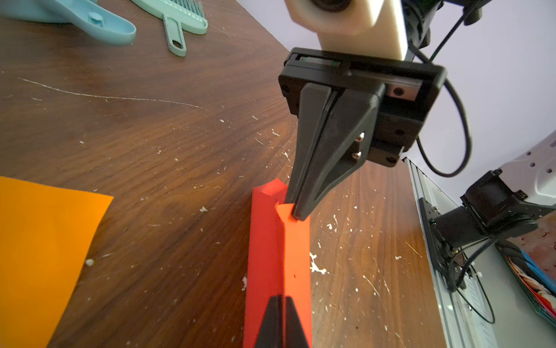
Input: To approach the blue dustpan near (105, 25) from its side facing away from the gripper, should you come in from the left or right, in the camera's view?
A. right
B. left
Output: B. left
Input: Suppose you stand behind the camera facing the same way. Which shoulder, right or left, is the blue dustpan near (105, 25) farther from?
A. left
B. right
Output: B. right
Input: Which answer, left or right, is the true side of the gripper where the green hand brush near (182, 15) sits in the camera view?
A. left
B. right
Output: A. left
